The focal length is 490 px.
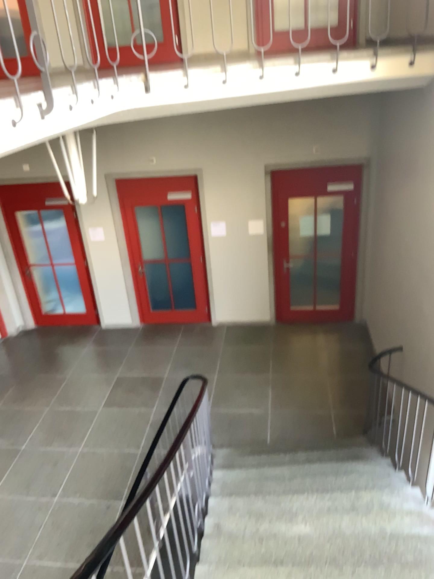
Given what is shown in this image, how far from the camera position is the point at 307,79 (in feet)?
12.2

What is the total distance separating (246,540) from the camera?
10.3ft

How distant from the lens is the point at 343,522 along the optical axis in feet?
11.0

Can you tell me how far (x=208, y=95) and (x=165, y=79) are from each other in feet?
1.08

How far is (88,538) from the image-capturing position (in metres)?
4.37

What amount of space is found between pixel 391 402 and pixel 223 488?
5.27ft

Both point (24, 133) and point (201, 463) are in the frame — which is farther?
point (201, 463)

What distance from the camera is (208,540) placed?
3146mm

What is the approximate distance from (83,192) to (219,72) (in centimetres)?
160

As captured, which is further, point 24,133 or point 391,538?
point 391,538

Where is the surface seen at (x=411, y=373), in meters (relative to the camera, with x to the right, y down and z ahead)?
(1.62, 0.71, 4.08)

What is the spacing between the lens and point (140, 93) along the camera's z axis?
3359 millimetres

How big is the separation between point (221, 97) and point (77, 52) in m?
1.21

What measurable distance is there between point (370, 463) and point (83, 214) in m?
3.65

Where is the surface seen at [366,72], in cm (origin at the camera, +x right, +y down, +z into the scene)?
(114, -165, 374)

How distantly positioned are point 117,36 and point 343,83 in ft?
5.68

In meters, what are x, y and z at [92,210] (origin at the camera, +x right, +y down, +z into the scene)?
(-1.27, -0.79, 4.96)

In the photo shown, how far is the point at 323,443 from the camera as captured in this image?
4996mm

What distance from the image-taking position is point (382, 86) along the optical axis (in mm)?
3795

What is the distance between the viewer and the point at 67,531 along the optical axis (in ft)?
14.4
